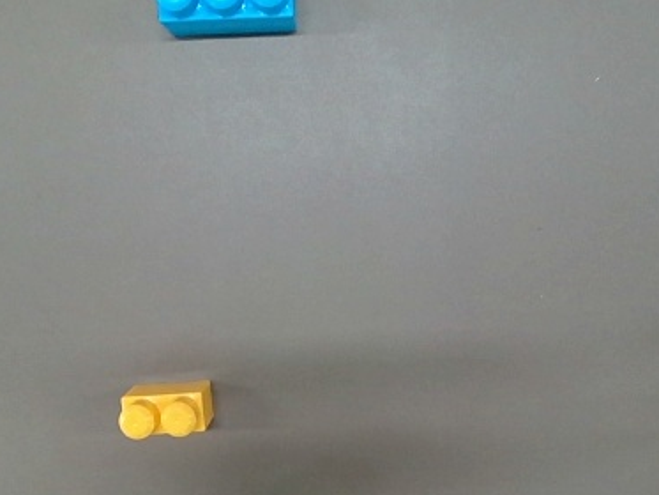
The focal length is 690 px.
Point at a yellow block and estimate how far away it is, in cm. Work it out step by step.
Pixel: (158, 407)
Endpoints: (120, 413), (213, 406)
Span in pixels = sqrt((213 - 120)**2 + (413 - 406)**2) = 93 px
True span ~ 7.0 cm
Distance from the camera = focal length * true span / span in pixels = 690 * 7.0 / 93 = 51.9 cm
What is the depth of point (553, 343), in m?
0.54
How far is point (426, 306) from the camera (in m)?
0.54
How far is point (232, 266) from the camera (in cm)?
53.9
